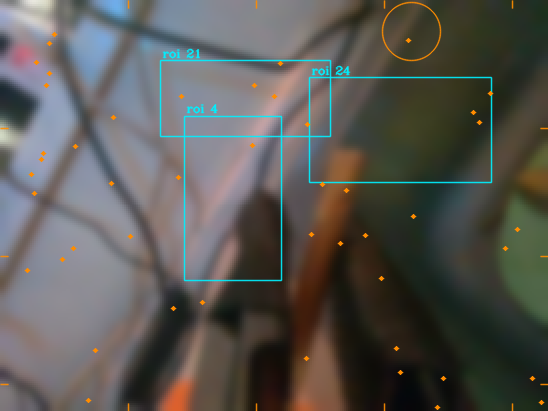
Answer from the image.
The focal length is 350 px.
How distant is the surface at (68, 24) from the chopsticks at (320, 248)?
36.9 cm
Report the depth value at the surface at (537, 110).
35.2 cm
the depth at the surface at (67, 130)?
34.7 cm
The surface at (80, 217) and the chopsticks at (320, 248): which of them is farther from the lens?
the surface at (80, 217)
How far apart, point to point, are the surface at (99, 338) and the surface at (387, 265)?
48.2 cm
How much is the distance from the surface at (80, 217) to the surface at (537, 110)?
50.1 cm
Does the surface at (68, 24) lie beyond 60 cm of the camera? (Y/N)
N
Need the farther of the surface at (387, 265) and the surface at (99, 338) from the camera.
the surface at (99, 338)
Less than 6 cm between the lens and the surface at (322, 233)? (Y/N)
N
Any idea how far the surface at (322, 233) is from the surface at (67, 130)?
35.8 cm
